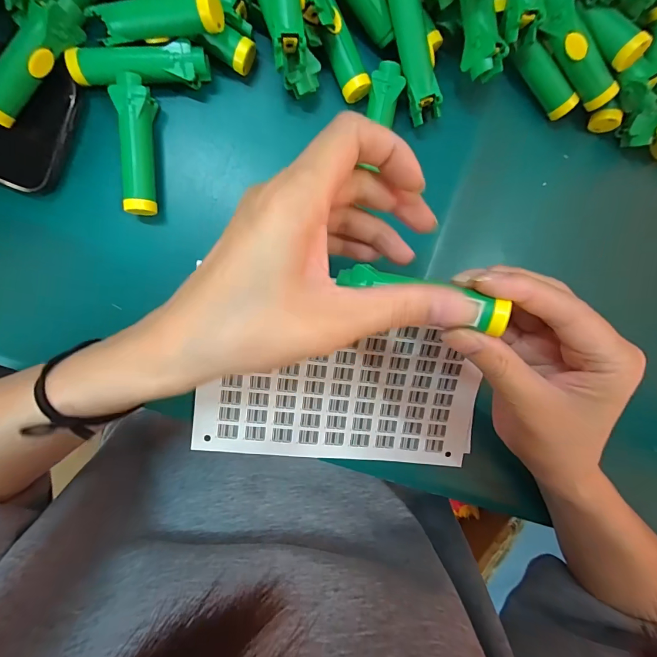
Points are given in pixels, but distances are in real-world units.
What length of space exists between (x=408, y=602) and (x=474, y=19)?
355 mm

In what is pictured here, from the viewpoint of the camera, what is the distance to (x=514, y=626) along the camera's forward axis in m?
0.292

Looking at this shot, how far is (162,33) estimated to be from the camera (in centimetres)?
20.4

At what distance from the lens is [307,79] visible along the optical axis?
0.222m

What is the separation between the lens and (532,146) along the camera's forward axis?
0.933 feet

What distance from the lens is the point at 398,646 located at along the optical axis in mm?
187

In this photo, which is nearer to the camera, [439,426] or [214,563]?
[214,563]

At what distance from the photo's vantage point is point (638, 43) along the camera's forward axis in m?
0.212

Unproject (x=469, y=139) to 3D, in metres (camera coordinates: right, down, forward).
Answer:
(0.112, -0.150, 0.274)

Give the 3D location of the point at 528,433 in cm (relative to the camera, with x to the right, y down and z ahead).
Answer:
(10.2, 5.3, 17.6)

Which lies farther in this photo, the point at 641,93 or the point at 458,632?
the point at 641,93

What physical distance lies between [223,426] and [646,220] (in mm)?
419

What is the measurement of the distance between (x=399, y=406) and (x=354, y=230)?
143 mm

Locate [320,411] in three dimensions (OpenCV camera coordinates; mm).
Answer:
(-6, 63, 262)

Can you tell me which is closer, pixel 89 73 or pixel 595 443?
pixel 595 443

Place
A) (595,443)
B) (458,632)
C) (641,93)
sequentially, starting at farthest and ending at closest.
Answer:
(641,93), (458,632), (595,443)

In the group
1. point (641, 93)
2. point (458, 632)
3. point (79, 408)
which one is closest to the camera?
point (79, 408)

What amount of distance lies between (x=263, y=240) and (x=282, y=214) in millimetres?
12

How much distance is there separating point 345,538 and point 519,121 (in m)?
0.359

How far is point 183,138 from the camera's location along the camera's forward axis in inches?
9.55

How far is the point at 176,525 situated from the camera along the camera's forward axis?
286 millimetres

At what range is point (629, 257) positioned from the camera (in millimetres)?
342

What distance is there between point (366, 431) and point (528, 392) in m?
0.129
